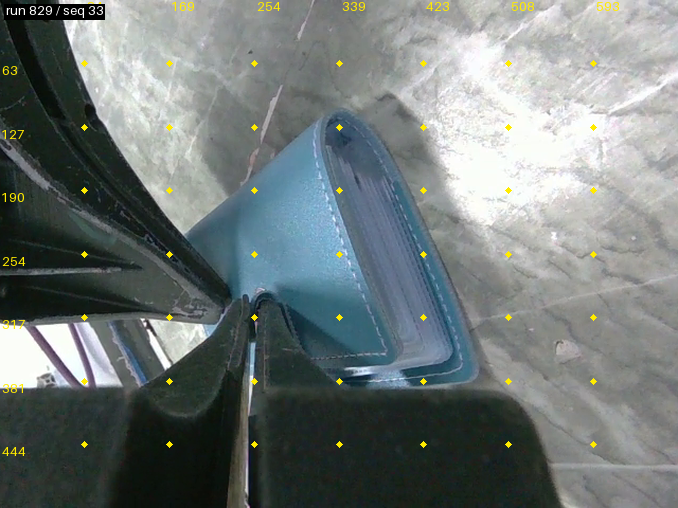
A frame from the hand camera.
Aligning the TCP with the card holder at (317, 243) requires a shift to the right.
